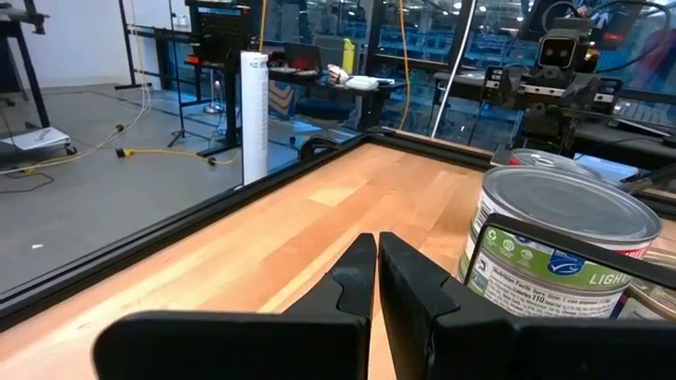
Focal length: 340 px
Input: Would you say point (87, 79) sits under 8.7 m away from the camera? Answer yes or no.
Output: Yes
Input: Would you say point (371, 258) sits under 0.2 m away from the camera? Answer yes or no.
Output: Yes
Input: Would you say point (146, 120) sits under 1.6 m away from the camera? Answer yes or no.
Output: No
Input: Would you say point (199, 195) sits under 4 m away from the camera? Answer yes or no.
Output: Yes
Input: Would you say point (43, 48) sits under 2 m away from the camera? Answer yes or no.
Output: No
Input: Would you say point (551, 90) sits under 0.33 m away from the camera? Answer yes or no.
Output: No
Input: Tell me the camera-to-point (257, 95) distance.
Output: 2.19 m
